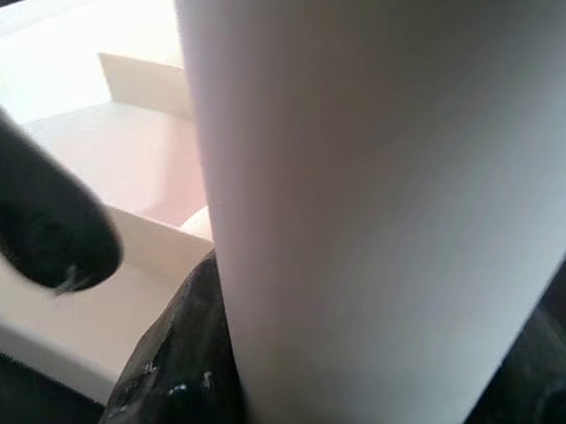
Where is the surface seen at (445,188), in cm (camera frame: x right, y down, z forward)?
(1.8, -0.3, 4.7)

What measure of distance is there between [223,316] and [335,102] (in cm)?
3.7

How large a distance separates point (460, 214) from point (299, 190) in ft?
0.062

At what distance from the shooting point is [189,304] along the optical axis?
0.067 m

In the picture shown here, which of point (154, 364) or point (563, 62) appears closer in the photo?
point (563, 62)

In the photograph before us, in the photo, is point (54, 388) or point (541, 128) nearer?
point (541, 128)

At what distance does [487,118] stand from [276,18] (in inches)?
0.93

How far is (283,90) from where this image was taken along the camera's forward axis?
0.150 ft

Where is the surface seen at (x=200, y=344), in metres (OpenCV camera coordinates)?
(-0.012, 0.019, 0.062)

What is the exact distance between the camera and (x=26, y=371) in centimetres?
17.4

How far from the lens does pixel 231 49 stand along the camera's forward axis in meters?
0.047

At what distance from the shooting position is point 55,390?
169 millimetres

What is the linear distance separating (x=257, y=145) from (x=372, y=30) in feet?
0.061

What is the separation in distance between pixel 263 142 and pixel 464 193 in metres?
0.024

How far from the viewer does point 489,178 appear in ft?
0.151

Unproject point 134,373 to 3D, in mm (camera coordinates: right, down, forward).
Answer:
(-21, 23, 61)

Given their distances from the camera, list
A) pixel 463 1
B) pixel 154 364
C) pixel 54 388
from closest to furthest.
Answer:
pixel 463 1, pixel 154 364, pixel 54 388

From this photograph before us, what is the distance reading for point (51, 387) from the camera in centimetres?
17.0

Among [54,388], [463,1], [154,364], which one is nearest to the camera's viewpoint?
[463,1]

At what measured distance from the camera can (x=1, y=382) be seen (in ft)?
0.563

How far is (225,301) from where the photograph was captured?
62 mm

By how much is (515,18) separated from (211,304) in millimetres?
54

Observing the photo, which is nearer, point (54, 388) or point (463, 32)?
point (463, 32)
